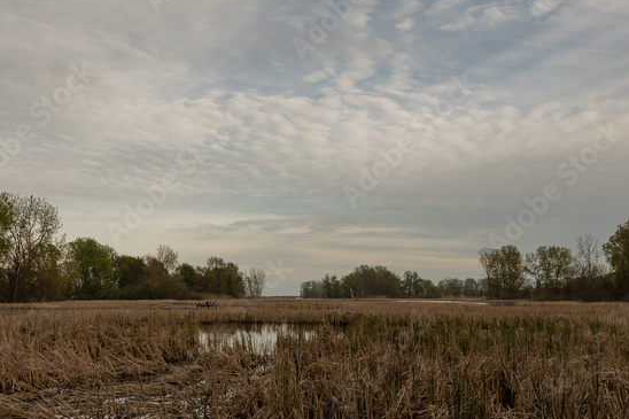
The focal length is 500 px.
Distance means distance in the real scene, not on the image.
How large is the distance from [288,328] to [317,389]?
14595 millimetres

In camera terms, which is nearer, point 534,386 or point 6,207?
point 534,386

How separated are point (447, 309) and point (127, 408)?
2716cm

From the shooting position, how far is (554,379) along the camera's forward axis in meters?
7.37

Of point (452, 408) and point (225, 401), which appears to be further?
point (225, 401)

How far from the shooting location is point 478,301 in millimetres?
72881

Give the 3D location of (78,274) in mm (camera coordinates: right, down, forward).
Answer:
(-33748, 9234, 68989)

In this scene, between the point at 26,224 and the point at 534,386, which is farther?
the point at 26,224

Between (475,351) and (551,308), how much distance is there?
1108 inches

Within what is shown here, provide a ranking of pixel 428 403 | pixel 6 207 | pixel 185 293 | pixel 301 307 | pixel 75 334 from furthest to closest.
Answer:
1. pixel 185 293
2. pixel 6 207
3. pixel 301 307
4. pixel 75 334
5. pixel 428 403

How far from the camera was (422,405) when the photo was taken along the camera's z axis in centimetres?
711

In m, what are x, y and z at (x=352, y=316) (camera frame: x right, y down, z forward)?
(1.92, 5.61, 27.02)

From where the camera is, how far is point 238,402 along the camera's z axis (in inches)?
291

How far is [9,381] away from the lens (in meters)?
8.65

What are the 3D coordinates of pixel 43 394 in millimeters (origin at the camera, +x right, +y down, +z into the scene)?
(-4415, 2976, 7938)

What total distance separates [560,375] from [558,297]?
7661cm

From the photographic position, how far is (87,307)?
35.4 m

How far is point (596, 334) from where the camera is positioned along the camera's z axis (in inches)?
512

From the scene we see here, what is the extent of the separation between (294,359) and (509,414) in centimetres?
419

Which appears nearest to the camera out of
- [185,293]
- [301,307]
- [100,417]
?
[100,417]

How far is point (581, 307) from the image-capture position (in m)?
34.7

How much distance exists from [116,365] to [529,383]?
26.7 ft

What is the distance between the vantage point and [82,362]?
9.88m
